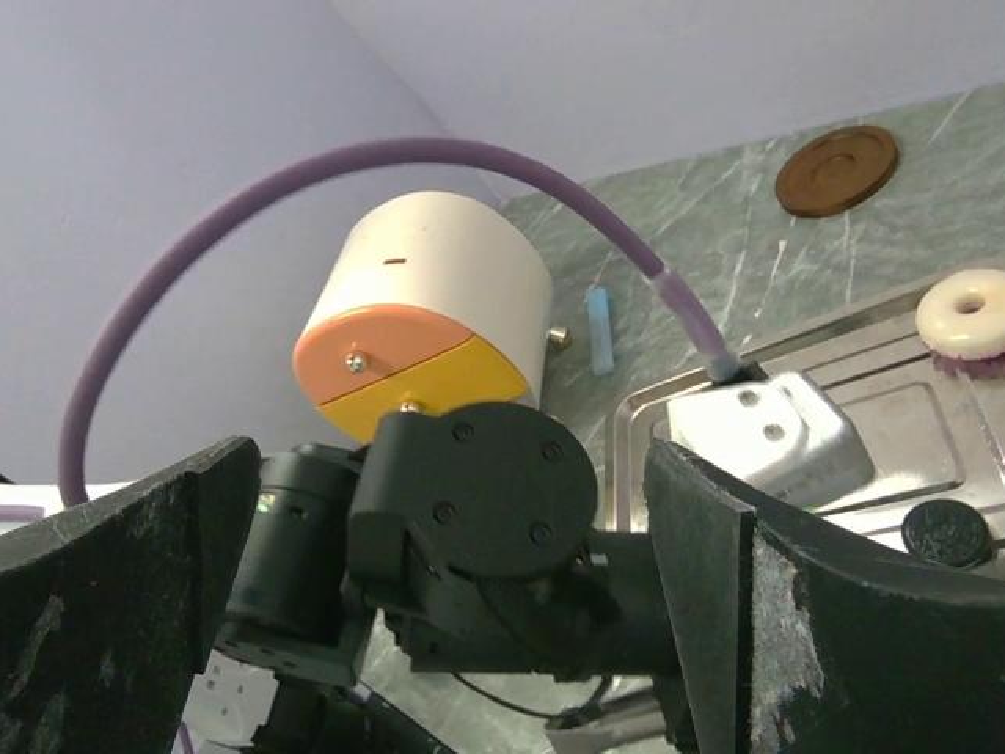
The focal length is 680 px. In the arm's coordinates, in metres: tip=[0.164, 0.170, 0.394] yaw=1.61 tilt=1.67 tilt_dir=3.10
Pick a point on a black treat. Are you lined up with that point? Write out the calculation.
Black treat: pixel (949, 533)
Where the gripper would land if lowered straight down: below the image
Gap right in the image ≈ 0.080 m
Gap up in the image ≈ 0.141 m
Image right, in the arm's axes = (cos(yaw), sin(yaw)) = (cos(1.61), sin(1.61)) = (-0.039, 0.999)
Image up, in the arm's axes = (-sin(yaw), cos(yaw)) = (-0.999, -0.039)
Move = gap right × image right + gap up × image up = 0.080 × (-0.039, 0.999) + 0.141 × (-0.999, -0.039) = (-0.144, 0.074) m
New position = tip + move = (0.164, 0.170) + (-0.144, 0.074) = (0.020, 0.244) m
Distance to move = √((-0.144)² + 0.074²) = 0.162 m
Lined up (within 0.02 m)? 0.162 ≥ 0.02, so no
